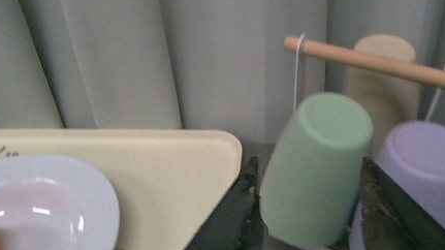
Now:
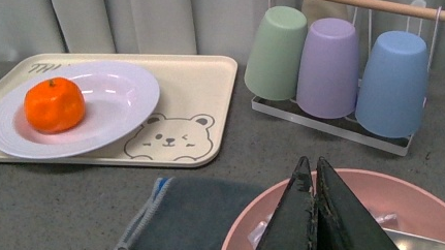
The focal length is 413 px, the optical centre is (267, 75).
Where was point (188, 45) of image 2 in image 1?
[168, 117]
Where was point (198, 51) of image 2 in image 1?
[183, 122]
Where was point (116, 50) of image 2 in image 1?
[63, 122]
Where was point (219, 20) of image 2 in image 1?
[212, 82]
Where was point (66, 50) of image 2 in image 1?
out of view
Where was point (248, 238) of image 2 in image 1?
out of view
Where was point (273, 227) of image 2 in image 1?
on the gripper
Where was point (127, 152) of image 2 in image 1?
out of view
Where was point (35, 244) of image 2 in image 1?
out of view
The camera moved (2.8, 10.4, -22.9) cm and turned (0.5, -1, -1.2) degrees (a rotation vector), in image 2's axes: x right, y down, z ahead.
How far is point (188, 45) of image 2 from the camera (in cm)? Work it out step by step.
Same point in image 1: (168, 117)
Lens distortion: small
Corrected for the turn = (168, 117) rotated by (-0.5, 1, 1.2) degrees = (175, 118)
Disparity in y = 118 − 45 = 73 px
Pixels from centre = 118 − 75 = 43 px
Depth = (focal length × move down − pixels from centre × move ahead) ÷ disparity = (413 × 10.4 − 43 × (-22.9)) ÷ 73 = (4295.2 − (-984.7)) ÷ 73 = 5279.9 ÷ 73 = 72.3 cm
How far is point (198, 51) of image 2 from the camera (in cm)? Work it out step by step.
Same point in image 1: (183, 122)
Lens distortion: small
Corrected for the turn = (183, 122) rotated by (-0.5, 1, 1.2) degrees = (189, 124)
Disparity in y = 124 − 51 = 73 px
Pixels from centre = 124 − 75 = 49 px
Depth = (focal length × move down − pixels from centre × move ahead) ÷ disparity = (413 × 10.4 − 49 × (-22.9)) ÷ 73 = (4295.2 − (-1122.1)) ÷ 73 = 5417.3 ÷ 73 = 74.2 cm
